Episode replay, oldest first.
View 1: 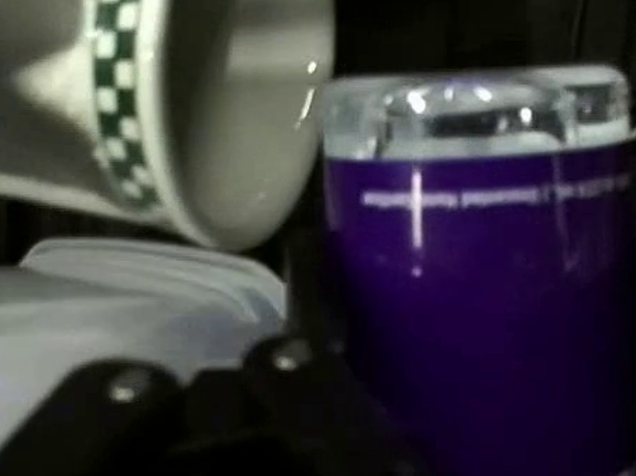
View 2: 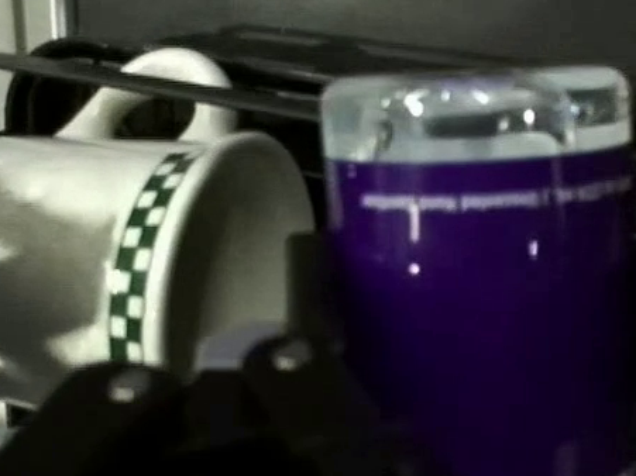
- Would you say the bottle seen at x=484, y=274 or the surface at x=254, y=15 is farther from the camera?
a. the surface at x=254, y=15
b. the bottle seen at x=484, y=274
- a
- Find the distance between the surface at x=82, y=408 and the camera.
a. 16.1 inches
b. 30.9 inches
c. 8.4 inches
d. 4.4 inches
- d
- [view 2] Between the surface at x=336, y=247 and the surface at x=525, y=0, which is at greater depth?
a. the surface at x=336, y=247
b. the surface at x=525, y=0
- b
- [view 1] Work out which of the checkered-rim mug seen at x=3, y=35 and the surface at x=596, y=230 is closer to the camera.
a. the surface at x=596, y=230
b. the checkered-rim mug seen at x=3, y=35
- a
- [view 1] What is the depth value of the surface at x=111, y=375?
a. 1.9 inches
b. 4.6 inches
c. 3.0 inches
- b
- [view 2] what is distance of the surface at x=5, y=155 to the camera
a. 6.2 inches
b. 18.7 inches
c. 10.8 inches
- c
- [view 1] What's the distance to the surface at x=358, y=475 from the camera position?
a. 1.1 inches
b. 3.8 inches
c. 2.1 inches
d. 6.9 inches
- b
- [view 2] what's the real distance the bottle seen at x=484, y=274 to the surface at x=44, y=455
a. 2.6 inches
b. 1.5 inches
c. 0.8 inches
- a
